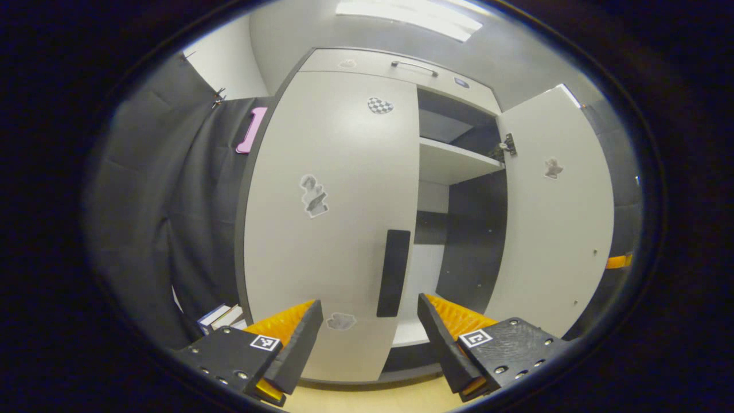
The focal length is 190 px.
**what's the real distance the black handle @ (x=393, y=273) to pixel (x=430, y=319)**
Approximately 0.127 metres.

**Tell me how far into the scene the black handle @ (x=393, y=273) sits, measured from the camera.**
Approximately 0.230 metres.

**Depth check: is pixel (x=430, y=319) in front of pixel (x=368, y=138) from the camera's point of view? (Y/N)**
Y.

